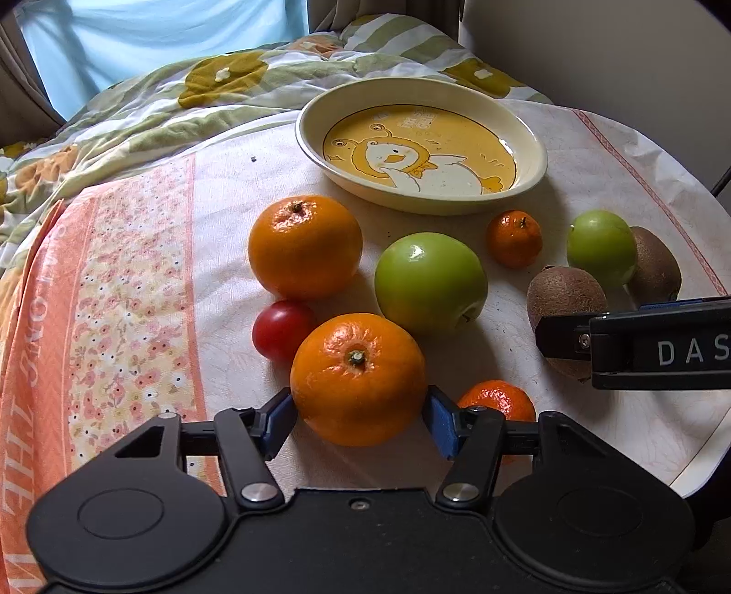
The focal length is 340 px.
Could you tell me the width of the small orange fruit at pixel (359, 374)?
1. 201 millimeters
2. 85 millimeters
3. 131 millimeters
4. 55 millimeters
4
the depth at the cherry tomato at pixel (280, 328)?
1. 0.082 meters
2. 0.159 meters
2
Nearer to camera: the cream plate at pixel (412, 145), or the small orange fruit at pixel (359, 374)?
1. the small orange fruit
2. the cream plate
1
